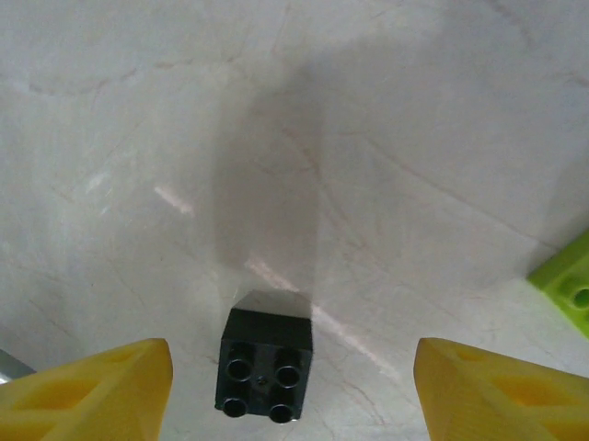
Check whether the end effector's approach axis comes within 2 inches of the green brick near x=566, y=280. (Y/N)
N.
Depth reading at the green brick near x=566, y=280? Report lengths in inches.
4.8 inches.
